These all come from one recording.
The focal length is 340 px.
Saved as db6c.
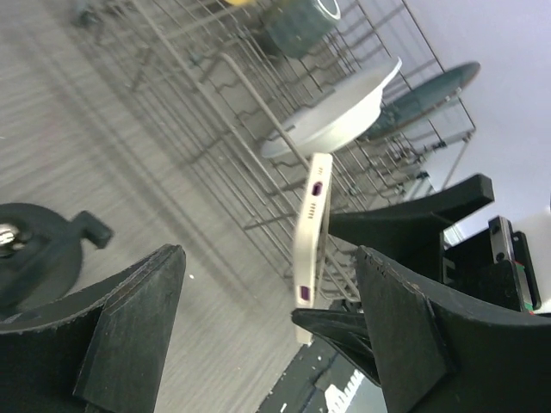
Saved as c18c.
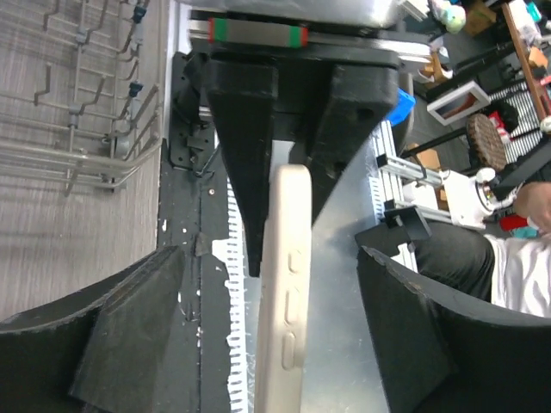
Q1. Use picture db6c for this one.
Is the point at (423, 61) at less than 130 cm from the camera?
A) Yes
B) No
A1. A

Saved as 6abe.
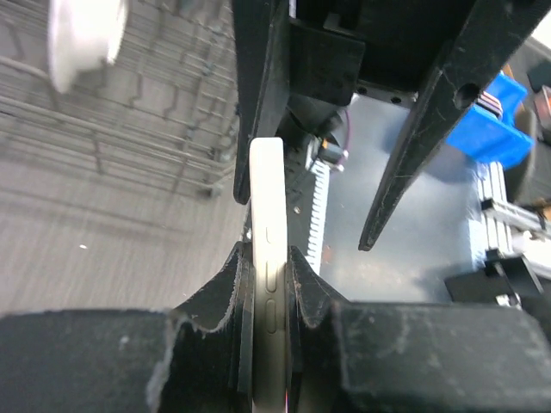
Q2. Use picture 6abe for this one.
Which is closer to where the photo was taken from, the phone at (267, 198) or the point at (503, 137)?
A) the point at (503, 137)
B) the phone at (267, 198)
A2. B

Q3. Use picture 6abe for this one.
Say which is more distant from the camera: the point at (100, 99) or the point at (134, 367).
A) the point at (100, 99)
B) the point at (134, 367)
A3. A

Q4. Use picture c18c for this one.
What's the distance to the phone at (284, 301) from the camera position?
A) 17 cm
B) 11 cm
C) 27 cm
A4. B

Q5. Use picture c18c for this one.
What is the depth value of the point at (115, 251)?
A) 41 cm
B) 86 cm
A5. A

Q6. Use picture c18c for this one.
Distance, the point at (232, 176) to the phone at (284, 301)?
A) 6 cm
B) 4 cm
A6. A

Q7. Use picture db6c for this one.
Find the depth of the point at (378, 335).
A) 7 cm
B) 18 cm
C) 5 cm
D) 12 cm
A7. D

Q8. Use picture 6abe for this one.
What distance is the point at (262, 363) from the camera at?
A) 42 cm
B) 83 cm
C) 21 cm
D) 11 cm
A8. D

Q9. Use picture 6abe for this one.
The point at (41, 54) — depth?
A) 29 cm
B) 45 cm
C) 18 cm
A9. B

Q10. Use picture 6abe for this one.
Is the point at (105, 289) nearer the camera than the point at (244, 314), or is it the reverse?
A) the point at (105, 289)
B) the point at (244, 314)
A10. B

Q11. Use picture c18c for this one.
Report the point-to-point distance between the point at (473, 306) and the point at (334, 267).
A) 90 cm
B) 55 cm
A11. B

